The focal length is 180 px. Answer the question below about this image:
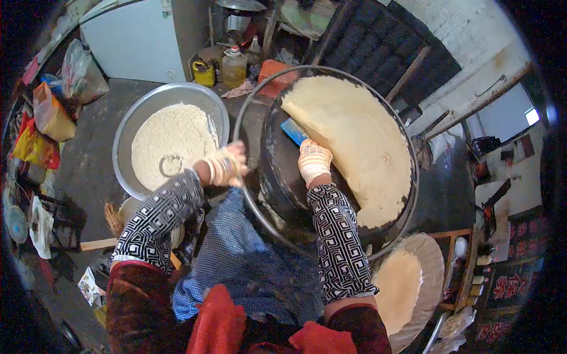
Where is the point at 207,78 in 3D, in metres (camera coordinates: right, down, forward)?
(-0.481, -0.659, 1.041)

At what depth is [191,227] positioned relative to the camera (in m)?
0.742

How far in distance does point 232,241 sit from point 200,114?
24.71 inches

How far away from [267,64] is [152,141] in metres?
0.904

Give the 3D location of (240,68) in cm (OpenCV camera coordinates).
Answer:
(-25.8, -72.9, 106.3)

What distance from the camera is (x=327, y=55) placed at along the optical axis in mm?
977

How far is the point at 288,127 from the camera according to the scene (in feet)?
1.615

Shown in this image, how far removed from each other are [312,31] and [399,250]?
4.517ft

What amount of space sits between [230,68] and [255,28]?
35.0 cm

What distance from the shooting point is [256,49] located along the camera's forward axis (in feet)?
3.265

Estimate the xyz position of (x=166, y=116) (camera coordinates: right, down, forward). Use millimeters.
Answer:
(-537, -283, 721)

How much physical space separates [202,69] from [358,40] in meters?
1.040

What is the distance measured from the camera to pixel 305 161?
1.401ft

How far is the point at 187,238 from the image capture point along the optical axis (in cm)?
72.9

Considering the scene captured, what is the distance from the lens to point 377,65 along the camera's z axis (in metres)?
0.899

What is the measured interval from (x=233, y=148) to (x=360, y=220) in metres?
0.408

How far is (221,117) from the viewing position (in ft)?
2.224

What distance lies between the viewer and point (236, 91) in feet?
3.696
